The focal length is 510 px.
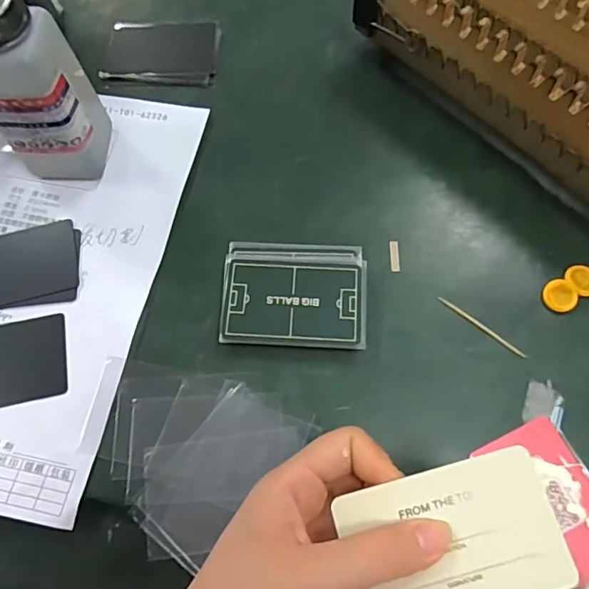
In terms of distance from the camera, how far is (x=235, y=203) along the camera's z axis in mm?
351

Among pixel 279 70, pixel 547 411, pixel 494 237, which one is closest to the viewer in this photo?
pixel 547 411

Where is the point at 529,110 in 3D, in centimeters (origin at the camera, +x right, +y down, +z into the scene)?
(14.8, -11.6, 31.9)

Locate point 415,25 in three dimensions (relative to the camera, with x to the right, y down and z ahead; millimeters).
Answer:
(82, -183, 343)

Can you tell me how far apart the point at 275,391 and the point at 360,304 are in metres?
0.07

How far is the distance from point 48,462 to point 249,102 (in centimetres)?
28.2

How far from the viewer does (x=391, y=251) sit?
0.34 m

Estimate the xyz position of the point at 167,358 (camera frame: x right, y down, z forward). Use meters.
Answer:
(-0.078, 0.039, 0.312)

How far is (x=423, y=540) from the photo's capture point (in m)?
0.19

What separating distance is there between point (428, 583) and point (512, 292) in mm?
191

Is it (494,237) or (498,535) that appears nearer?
(498,535)

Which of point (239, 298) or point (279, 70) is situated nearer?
point (239, 298)

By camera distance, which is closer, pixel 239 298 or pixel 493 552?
pixel 493 552

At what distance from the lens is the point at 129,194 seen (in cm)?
36.5

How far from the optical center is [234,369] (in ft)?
1.02

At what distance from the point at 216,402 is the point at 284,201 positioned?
0.14m

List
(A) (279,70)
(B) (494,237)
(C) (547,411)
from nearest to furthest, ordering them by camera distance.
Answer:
1. (C) (547,411)
2. (B) (494,237)
3. (A) (279,70)

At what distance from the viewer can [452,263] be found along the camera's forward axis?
333 millimetres

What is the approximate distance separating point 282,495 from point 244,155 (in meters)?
0.24

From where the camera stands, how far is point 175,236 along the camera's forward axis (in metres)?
0.34

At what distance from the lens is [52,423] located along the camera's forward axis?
30.1cm

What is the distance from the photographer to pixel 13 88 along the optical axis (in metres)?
0.29

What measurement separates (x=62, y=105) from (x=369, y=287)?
220 mm
